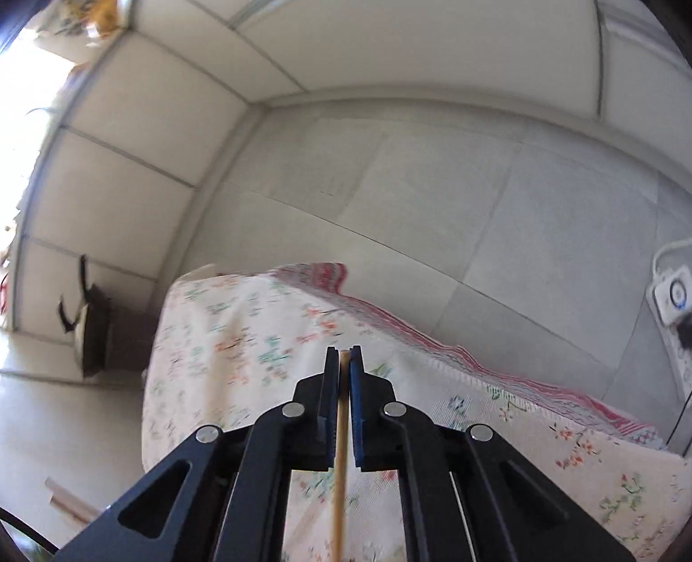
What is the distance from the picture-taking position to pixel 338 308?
7.92 inches

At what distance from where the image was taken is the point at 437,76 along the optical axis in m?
0.39

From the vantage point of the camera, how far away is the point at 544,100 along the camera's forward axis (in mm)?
286

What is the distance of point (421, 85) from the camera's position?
0.46 metres

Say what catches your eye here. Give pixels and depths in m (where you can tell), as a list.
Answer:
- power strip [673, 301]
- cloth [241, 351]: 0.240 m

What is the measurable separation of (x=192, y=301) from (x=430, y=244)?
1.237ft

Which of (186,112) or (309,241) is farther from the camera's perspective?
(186,112)

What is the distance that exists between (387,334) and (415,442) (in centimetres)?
11.7

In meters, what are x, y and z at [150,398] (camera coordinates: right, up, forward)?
(-0.320, -0.189, 0.338)

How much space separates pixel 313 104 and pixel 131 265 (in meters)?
0.90

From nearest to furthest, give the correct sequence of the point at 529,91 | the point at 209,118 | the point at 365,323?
the point at 365,323 < the point at 529,91 < the point at 209,118

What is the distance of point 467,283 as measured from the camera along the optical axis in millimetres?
398

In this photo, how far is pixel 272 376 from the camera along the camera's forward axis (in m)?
0.21

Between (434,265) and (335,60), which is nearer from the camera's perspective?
(434,265)

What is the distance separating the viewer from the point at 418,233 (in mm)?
468

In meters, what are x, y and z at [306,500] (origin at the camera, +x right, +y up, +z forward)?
(-0.030, -0.166, 0.159)

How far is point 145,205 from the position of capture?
31.39 inches

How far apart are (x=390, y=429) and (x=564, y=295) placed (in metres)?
0.38
